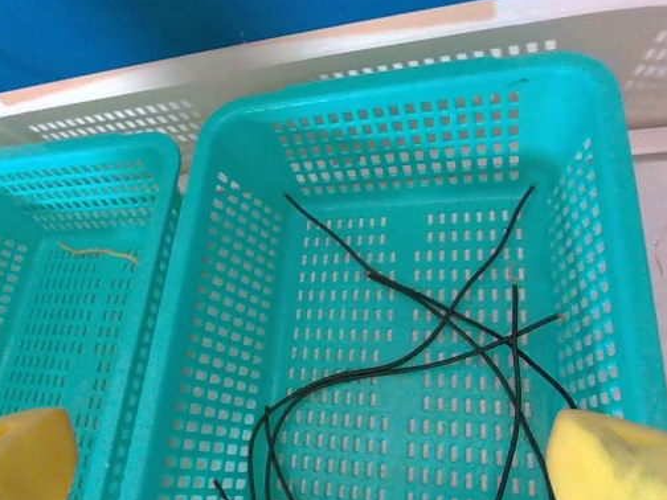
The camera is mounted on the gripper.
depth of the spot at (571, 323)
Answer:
31.2 cm
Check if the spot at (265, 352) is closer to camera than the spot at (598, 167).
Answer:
nope
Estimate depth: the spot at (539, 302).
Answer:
35.0 cm
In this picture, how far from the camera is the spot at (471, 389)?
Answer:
34.4 cm
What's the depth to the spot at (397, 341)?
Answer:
37.1 cm
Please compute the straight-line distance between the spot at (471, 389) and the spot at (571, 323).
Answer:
7.6 cm
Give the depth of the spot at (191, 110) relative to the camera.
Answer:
42.8 cm
